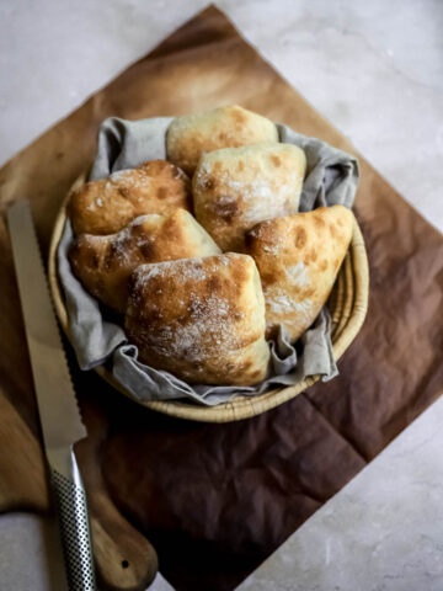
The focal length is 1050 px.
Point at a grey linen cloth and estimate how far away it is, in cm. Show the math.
Pixel: (110, 331)
Endpoints: (107, 368), (321, 142)
Span in the image = √((321 − 107)² + (368 − 142)²) = 311 px
Physical span ≈ 24.6 cm
Distance = focal length × physical span ÷ span in the image = 1050 × 24.6 ÷ 311 = 83.1 cm
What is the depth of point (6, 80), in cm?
102.8
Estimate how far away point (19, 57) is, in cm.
103.6
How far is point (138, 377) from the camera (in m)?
0.793
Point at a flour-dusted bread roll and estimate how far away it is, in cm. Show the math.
Pixel: (135, 251)
Endpoints: (75, 275), (201, 227)
Span in the image = √((201 − 75)² + (275 − 227)²) = 135 px
Physical span ≈ 10.4 cm
Distance = focal length × physical span ÷ span in the image = 1050 × 10.4 ÷ 135 = 80.9 cm
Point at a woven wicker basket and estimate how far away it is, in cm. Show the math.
Pixel: (254, 405)
Endpoints: (67, 336), (362, 321)
Span in the image = √((362 − 67)² + (336 − 321)²) = 295 px
Physical span ≈ 23.6 cm
Distance = focal length × physical span ÷ span in the image = 1050 × 23.6 ÷ 295 = 84.0 cm
